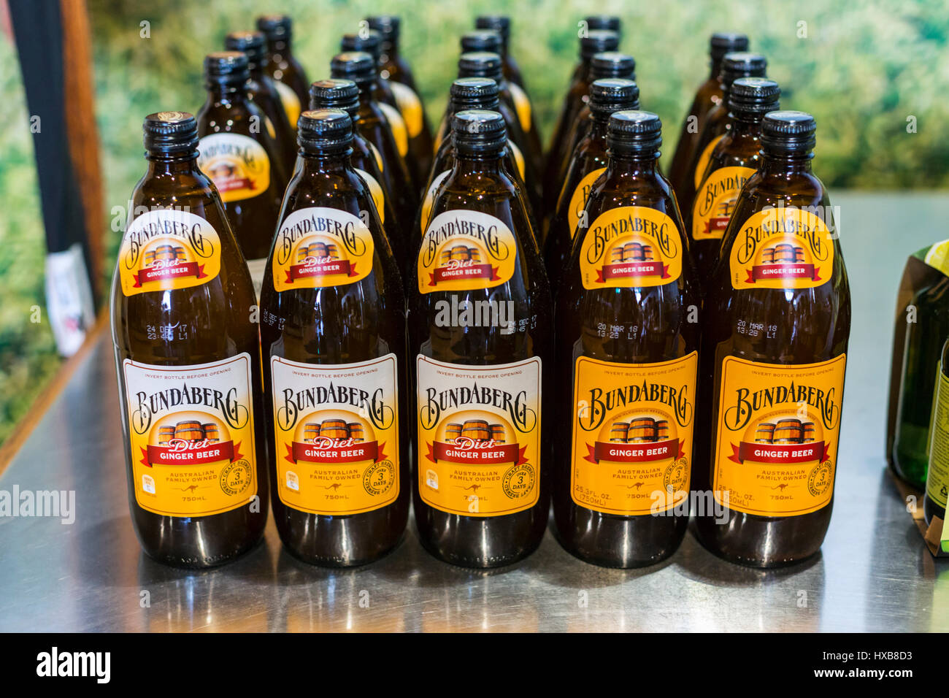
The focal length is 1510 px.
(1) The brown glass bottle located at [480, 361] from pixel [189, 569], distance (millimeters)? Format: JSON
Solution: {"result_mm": 229}
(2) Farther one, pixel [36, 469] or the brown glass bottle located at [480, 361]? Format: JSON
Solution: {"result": "pixel [36, 469]"}
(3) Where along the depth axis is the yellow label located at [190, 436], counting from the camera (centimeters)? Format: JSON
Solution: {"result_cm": 90.2}
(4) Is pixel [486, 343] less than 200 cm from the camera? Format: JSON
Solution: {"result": true}
